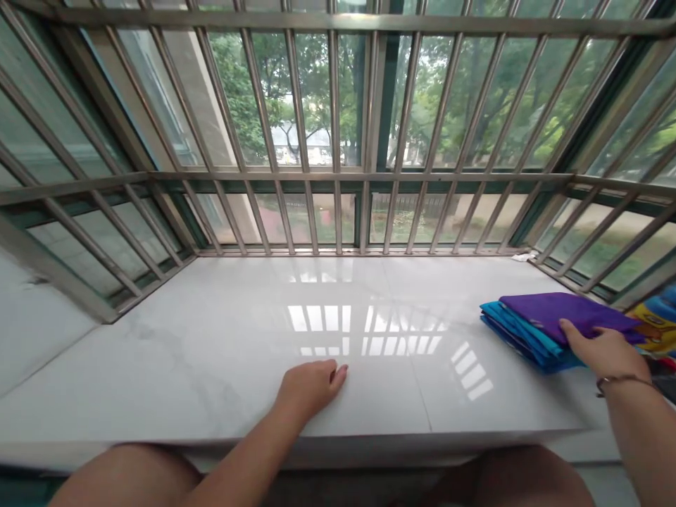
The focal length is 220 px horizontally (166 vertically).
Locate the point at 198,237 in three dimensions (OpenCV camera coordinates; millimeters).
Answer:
(-639, -103, 1047)

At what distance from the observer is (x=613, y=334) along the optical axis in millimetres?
377

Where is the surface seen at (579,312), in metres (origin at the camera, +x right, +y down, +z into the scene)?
(0.577, 0.187, 0.491)

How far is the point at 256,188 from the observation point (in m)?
0.811

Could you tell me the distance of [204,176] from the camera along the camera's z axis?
2.376 ft

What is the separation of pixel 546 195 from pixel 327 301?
118.0 centimetres

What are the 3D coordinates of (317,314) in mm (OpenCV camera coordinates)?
(-120, 469, 1319)

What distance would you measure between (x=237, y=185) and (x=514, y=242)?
1198mm

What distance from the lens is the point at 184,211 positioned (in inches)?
36.24

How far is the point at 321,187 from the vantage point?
2.698ft

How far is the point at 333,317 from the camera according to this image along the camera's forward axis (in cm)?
137.0

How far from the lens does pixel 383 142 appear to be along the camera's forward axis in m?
0.672

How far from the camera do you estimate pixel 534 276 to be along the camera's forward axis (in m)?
0.861

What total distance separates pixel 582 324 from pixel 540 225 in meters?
0.619

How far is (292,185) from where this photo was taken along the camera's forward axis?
2.746 ft

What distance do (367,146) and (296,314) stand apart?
1165 millimetres
